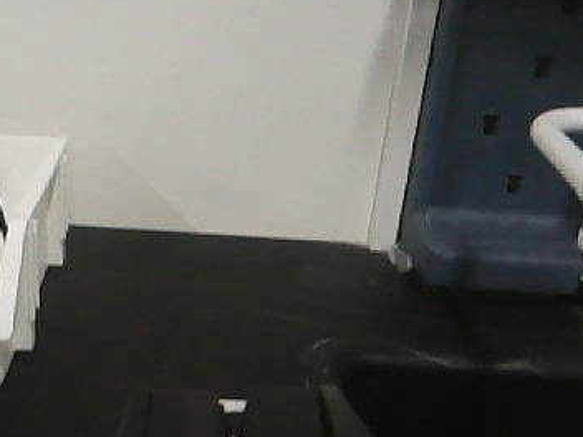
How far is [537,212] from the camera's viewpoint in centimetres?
80.2

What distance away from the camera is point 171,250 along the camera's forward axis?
777 mm

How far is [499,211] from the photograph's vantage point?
79.7cm

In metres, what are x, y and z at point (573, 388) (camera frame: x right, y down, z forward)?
(0.219, 0.133, 0.658)

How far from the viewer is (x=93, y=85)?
2.465 ft

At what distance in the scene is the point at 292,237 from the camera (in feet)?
2.725

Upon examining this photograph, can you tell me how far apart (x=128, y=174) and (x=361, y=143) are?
22.9cm

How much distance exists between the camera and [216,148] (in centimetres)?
78.6

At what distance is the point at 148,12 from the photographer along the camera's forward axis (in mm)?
728

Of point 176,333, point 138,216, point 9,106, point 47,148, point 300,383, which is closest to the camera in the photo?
point 300,383

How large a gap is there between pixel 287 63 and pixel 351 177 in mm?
131

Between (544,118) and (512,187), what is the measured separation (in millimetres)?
194

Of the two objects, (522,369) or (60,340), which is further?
(522,369)

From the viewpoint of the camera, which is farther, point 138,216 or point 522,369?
point 138,216

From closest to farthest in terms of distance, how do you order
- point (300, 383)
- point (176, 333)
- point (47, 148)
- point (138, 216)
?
point (300, 383), point (176, 333), point (47, 148), point (138, 216)

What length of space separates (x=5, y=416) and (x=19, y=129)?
0.326 metres

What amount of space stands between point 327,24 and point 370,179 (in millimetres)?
159

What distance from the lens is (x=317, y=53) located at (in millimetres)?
755

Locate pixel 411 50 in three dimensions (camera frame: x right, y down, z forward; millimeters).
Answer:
(107, -151, 748)

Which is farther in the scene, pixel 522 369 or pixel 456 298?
pixel 456 298

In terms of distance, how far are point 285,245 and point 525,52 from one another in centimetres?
28.2

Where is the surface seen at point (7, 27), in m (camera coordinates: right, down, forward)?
(-0.255, -0.172, 0.723)

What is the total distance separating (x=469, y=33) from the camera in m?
0.726
